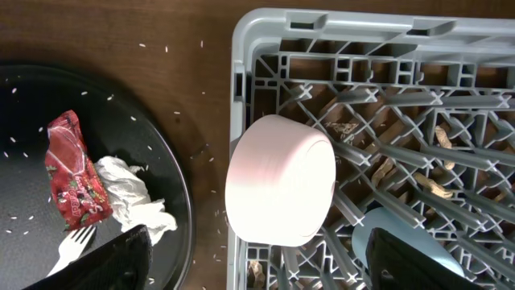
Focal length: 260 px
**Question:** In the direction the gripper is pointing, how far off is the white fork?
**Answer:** 6.4 in

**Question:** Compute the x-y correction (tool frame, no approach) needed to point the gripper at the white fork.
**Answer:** 8.9 in left, 6.8 in down

